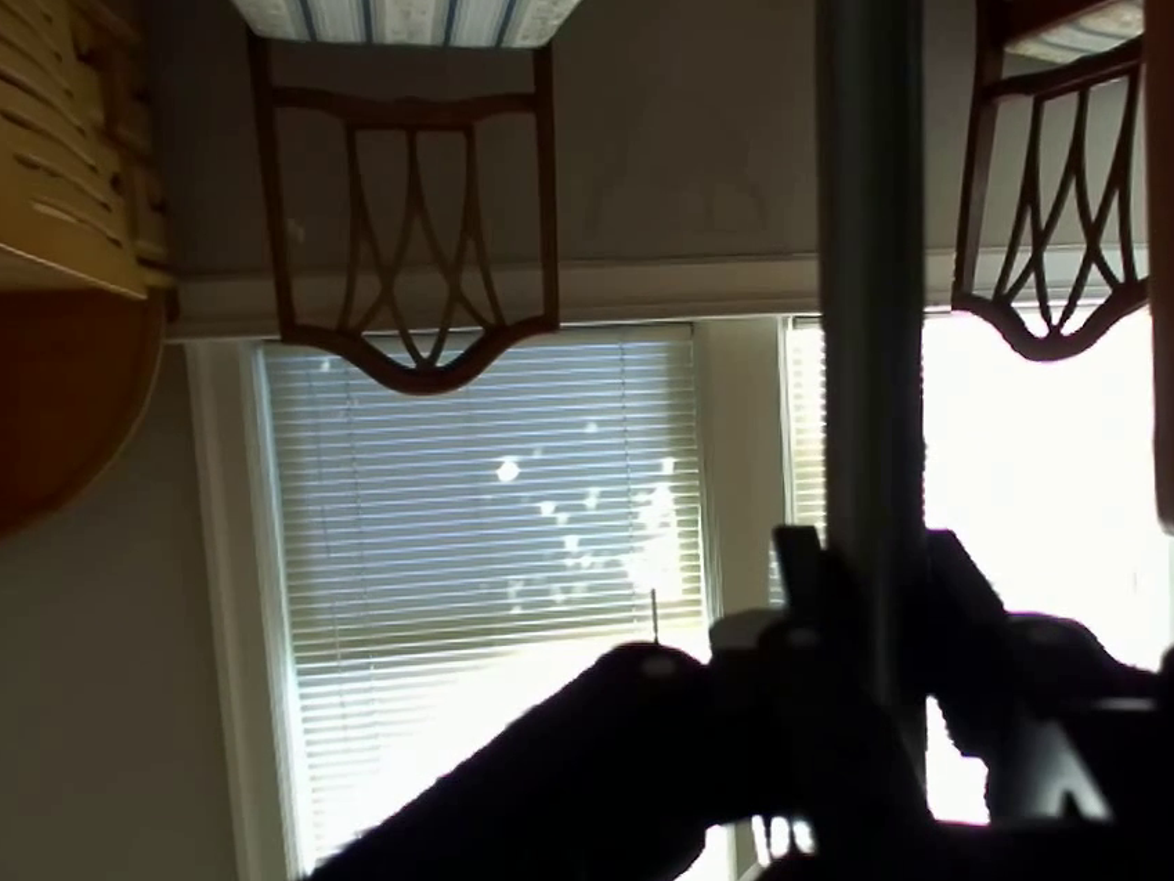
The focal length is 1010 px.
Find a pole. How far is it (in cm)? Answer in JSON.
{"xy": [869, 338], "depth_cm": 14.6}
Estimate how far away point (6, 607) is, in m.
1.543
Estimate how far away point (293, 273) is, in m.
1.451
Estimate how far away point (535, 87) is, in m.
1.418
